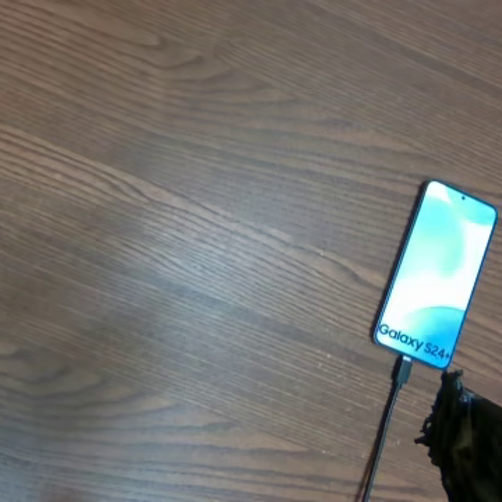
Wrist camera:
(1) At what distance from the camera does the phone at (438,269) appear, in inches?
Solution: I'd say 15.7 inches.
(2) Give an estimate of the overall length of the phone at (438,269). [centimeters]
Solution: It's 15.5 centimeters long.
